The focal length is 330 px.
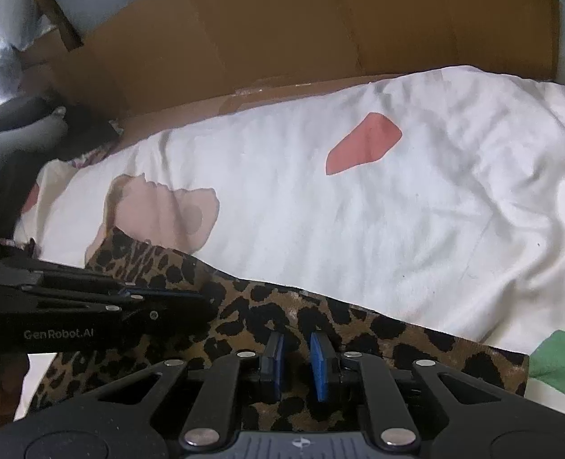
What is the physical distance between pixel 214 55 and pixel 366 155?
329 millimetres

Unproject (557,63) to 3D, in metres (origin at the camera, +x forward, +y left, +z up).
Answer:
(0.233, -0.290, 0.192)

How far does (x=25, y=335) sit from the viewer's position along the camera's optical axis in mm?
99

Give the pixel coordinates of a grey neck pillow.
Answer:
(6, 132)

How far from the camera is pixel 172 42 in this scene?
0.461m

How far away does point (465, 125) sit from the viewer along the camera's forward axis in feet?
0.781

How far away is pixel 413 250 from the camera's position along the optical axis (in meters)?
0.195

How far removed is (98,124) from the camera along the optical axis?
0.619 meters

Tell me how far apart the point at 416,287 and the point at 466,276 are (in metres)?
0.031

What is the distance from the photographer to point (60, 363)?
21.0 centimetres

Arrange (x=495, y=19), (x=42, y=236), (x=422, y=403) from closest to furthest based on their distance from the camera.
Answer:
1. (x=422, y=403)
2. (x=495, y=19)
3. (x=42, y=236)

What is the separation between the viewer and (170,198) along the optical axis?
0.323 metres

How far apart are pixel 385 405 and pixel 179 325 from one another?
145 mm

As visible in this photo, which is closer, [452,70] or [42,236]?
[452,70]

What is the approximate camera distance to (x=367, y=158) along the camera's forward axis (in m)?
0.263

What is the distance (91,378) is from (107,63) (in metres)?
0.612

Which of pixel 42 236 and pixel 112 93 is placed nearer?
pixel 42 236

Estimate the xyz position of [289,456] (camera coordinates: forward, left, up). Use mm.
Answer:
(48, -1, -39)
